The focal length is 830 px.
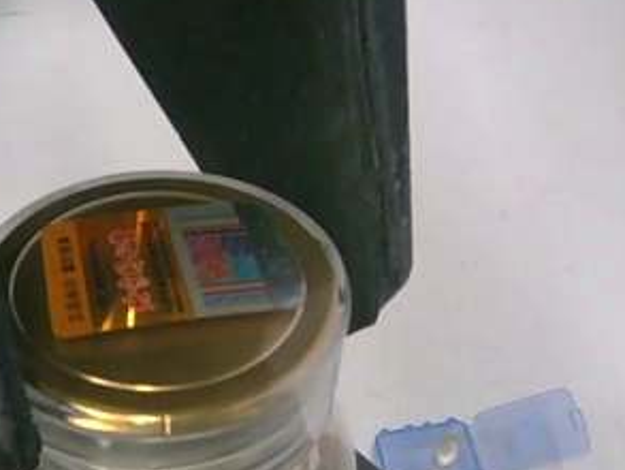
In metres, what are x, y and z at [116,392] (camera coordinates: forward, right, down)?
(0.072, -0.018, 0.014)

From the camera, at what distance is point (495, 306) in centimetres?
40.3

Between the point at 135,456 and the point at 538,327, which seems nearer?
the point at 135,456

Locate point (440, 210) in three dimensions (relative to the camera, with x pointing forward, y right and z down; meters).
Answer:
(0.434, 0.062, -0.011)

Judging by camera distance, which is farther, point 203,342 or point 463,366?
point 463,366

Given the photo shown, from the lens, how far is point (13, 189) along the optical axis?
1.397 ft

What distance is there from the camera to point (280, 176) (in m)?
0.104

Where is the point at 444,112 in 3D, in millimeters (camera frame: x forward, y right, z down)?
(472, 68, -63)

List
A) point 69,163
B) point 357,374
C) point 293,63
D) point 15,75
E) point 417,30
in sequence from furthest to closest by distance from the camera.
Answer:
point 417,30
point 15,75
point 69,163
point 357,374
point 293,63

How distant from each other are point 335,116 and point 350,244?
0.048ft

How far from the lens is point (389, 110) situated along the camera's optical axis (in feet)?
0.305

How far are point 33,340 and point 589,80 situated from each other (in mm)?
457

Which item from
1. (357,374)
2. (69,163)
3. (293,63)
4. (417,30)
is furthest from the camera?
(417,30)

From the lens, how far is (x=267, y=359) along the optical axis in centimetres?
7.7

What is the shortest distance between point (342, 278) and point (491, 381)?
1.013 feet

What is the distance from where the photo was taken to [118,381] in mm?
73

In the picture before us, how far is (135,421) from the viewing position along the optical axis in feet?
0.236

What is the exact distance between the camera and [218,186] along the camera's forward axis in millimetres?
97

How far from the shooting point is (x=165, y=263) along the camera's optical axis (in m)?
0.084

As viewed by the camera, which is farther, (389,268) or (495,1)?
(495,1)

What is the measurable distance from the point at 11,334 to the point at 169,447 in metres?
0.019

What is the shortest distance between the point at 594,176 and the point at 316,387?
0.397 metres

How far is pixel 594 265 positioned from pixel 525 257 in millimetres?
31
